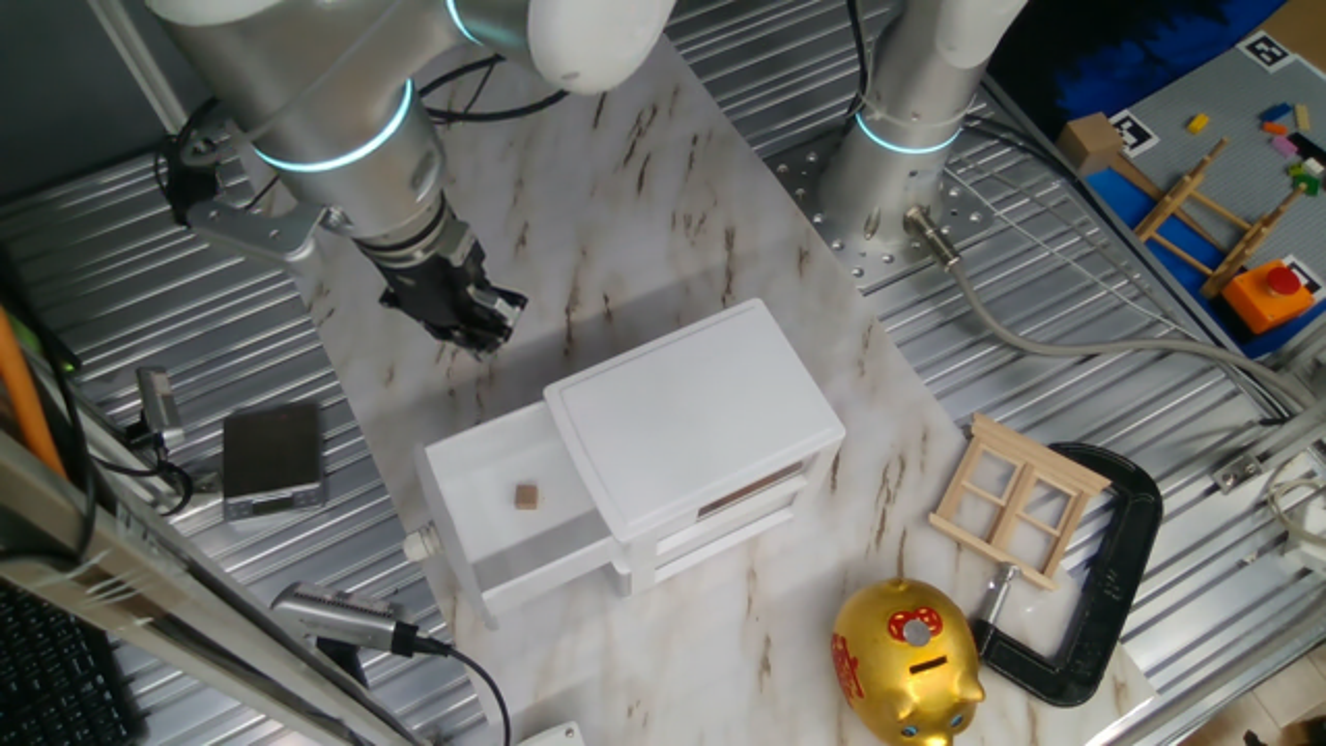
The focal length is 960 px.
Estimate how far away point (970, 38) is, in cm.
92.6
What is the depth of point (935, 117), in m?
1.03
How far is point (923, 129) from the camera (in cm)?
104.6
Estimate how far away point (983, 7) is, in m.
0.89
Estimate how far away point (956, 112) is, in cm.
103.7
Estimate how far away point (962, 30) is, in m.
0.91
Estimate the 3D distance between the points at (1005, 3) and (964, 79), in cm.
9.8
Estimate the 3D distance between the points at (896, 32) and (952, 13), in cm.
9.5
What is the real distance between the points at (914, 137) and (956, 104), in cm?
5.7
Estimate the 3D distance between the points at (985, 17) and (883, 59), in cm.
12.6
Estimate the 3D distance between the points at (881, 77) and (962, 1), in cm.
15.4
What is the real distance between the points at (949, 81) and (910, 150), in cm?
10.5
